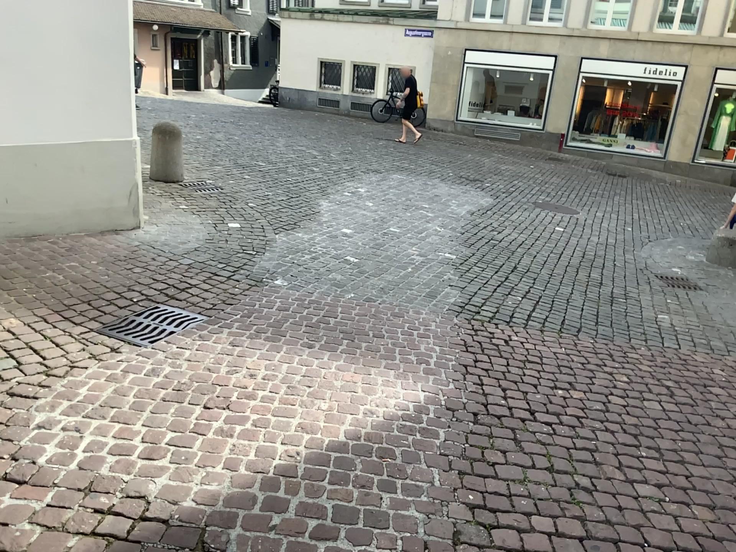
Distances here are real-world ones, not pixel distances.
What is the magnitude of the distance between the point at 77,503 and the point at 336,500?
2.82 ft

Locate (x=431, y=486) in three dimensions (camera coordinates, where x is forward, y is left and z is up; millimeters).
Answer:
(2336, -266, -804)

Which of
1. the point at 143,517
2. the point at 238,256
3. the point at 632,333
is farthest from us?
the point at 238,256

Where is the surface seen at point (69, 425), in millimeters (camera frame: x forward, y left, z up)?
(2414, 1162, -592)

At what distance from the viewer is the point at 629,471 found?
261cm

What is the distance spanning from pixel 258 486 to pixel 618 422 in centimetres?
184

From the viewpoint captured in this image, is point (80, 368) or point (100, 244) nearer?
point (80, 368)

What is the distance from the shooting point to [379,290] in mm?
4512

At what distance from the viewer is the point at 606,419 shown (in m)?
3.04

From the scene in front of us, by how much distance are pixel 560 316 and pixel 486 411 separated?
1.76 meters

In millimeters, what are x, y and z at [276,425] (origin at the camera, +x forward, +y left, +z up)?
(2604, 368, -638)

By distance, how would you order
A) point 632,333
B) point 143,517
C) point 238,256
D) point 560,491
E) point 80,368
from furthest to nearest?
point 238,256 → point 632,333 → point 80,368 → point 560,491 → point 143,517

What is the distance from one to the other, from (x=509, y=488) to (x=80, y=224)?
3933 mm

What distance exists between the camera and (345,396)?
9.60ft

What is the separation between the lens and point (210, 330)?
136 inches

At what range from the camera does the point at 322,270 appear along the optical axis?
4.77 meters

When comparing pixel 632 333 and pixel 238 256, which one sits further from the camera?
pixel 238 256

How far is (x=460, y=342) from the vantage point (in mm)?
3770

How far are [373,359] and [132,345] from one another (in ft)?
4.21

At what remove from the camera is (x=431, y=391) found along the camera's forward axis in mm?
3098

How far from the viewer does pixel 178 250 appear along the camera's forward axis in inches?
187

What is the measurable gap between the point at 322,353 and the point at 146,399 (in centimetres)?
101
